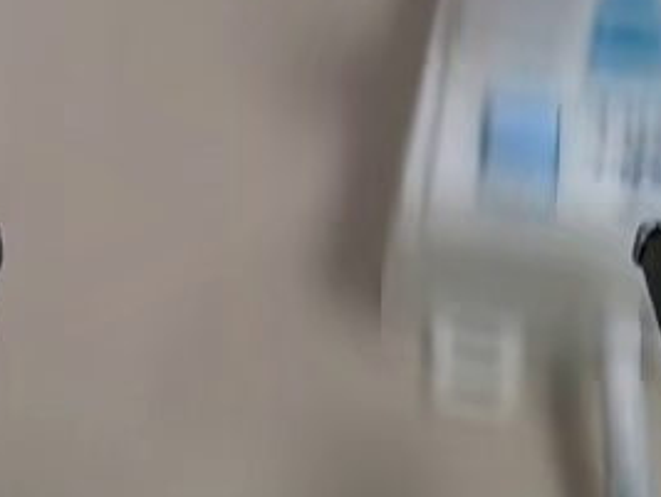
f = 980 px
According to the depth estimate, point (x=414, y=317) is 175 mm from the camera.
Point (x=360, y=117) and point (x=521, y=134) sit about 58 mm from each other.
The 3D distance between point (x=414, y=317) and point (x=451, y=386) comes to 14 mm.
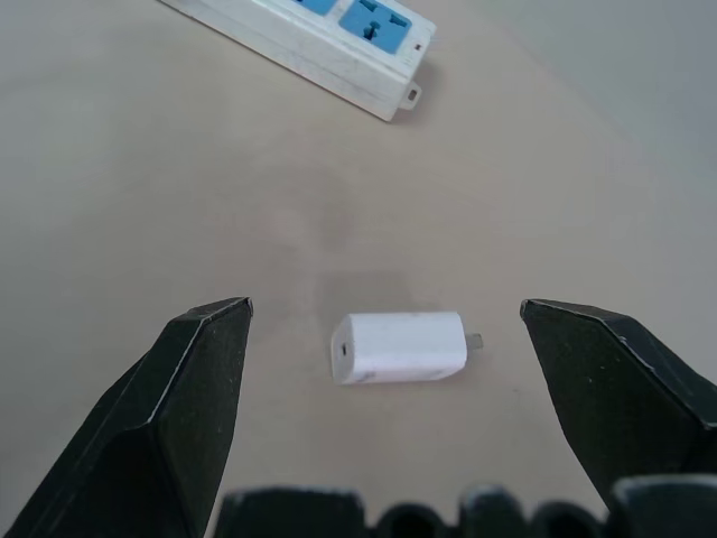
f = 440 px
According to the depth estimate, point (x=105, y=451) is 56 mm from the camera.
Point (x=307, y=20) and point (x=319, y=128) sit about 53 mm from each other.
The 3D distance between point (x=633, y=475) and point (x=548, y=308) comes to 35 mm.
